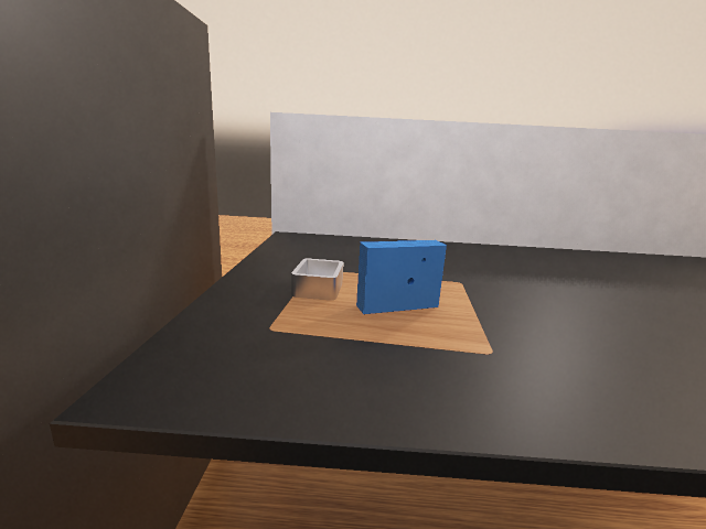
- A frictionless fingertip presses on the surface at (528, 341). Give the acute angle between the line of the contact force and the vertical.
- about 0 deg
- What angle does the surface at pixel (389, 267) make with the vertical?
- about 0 deg
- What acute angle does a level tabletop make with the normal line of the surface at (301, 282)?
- about 0 deg
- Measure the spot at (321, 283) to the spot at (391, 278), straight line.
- about 12.1 centimeters
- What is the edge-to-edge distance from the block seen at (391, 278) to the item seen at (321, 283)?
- about 4.2 centimeters
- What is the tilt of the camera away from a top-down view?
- about 73 deg
